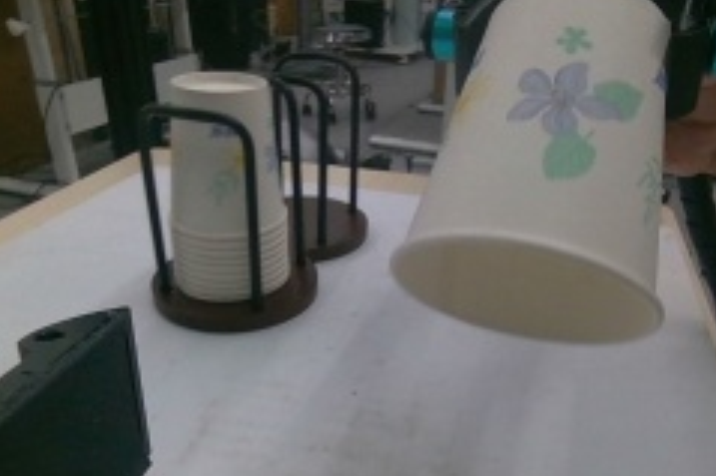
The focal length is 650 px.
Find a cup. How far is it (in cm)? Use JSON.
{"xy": [525, 255], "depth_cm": 13.9}
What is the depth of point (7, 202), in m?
2.22
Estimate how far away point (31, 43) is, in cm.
204.5
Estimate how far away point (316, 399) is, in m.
0.34
